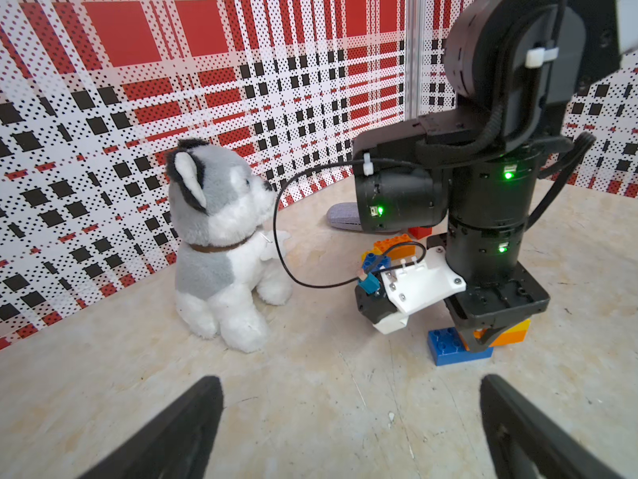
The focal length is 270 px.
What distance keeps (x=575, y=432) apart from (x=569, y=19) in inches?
12.05

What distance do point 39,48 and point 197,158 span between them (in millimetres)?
296

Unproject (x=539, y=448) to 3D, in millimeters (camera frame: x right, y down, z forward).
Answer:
(53, 46, 59)

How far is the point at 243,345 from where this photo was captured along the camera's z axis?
34.5 centimetres

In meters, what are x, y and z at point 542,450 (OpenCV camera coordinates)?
(0.052, 0.046, 0.058)

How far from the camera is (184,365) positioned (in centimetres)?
36.0

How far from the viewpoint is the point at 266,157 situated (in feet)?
2.079

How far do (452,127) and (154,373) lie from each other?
0.412 meters

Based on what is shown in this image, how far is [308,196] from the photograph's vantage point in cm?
73.5

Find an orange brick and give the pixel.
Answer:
(510, 335)

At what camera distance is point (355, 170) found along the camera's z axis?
18.2 centimetres

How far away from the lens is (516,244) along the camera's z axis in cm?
19.0

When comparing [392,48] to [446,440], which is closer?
[446,440]

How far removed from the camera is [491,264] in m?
0.199

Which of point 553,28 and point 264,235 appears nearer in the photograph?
point 553,28

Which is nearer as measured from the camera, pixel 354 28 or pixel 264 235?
pixel 264 235

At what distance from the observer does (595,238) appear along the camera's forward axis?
1.310ft

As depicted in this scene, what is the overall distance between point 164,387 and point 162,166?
13.79 inches
